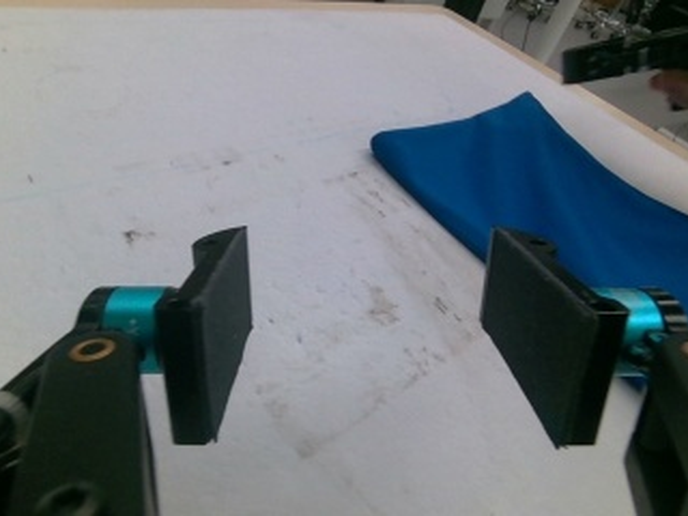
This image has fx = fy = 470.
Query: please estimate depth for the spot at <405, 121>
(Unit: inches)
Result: 14.1
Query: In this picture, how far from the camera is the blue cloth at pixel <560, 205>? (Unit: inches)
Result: 12.4
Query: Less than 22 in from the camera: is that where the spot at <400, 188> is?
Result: Yes.
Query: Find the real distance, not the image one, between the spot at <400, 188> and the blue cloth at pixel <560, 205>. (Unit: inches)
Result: 4.4
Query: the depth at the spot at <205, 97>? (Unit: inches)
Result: 12.0
